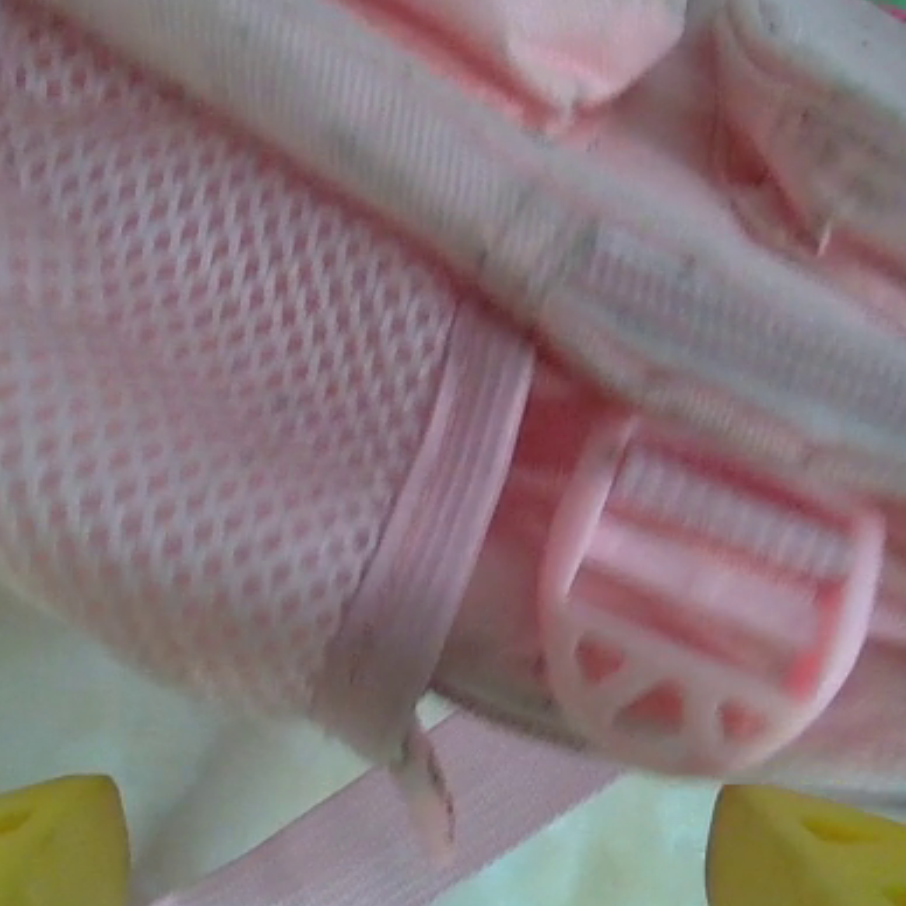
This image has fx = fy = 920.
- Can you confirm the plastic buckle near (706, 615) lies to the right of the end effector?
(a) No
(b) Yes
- (b) Yes
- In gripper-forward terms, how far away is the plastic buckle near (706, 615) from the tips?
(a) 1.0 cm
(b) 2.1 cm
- (a) 1.0 cm
